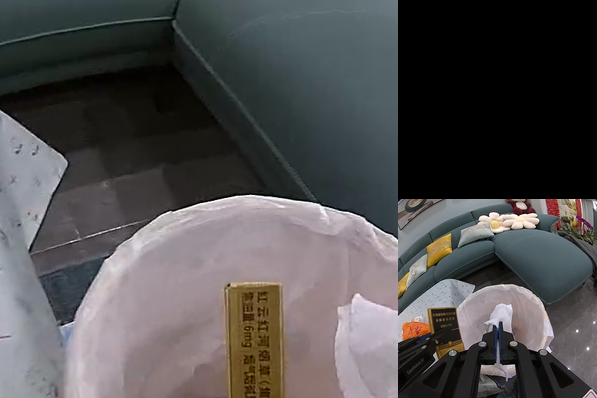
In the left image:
Need depth of the spot at (115,157) from the camera.
Answer: Approximately 99.3 cm.
Distance of the white-lined bin seen at (126,337) from the lens?
Answer: Approximately 24.8 cm.
Looking at this photo, what's the depth of the spot at (393,121)?
Answer: Approximately 53.5 cm.
What's the depth to the spot at (256,308)?
Answer: Approximately 9.6 cm.
distance camera the spot at (379,3)
Answer: Approximately 87.2 cm.
i need the depth for the spot at (60,92)
Answer: Approximately 113.7 cm.
how far away is the spot at (374,262) from the camera in this shot
Answer: Approximately 28.7 cm.
Give the depth of the spot at (321,45) relative to the camera.
Answer: Approximately 64.7 cm.
